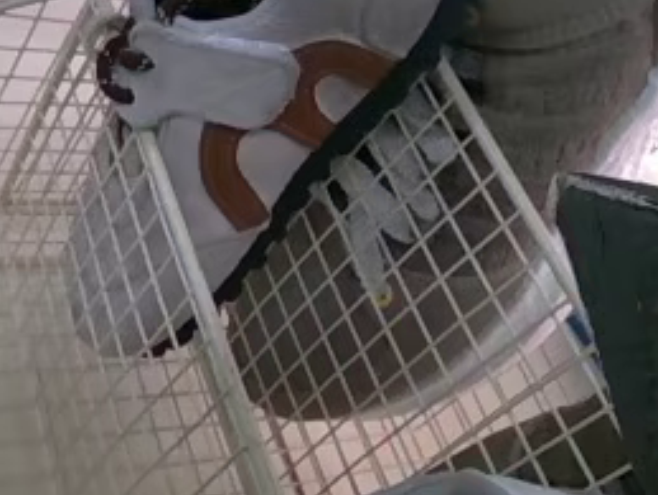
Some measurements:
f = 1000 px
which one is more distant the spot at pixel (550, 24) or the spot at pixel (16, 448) spot at pixel (16, 448)
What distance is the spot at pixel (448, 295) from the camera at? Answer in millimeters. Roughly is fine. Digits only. 290
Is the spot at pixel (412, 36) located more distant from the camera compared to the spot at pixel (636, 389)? Yes.
